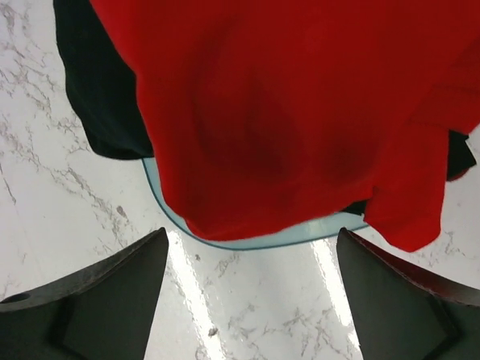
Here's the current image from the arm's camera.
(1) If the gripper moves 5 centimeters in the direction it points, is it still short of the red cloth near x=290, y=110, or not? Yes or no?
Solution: no
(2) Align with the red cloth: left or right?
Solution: right
